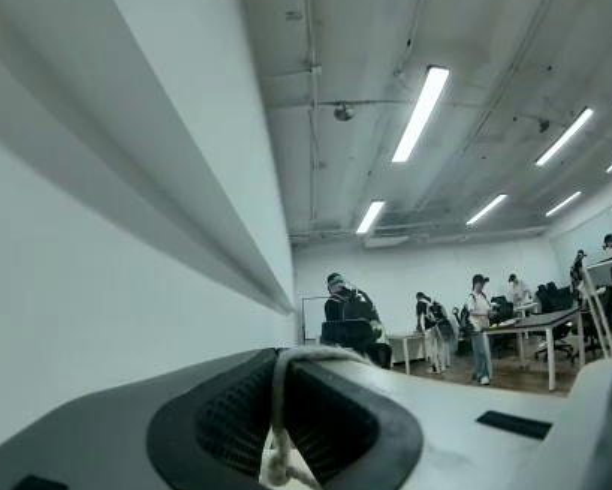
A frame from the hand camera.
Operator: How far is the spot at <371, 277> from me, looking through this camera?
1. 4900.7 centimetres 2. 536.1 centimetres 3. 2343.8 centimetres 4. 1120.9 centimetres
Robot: 2
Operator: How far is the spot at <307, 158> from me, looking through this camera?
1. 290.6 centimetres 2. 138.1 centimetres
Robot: 1
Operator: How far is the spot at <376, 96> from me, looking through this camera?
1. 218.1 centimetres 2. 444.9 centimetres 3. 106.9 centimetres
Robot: 1
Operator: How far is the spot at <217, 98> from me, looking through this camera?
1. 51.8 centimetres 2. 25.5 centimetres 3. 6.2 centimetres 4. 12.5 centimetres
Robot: 1
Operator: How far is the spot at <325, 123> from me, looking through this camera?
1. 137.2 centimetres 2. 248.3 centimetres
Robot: 2
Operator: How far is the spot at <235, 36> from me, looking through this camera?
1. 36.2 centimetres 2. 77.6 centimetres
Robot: 2
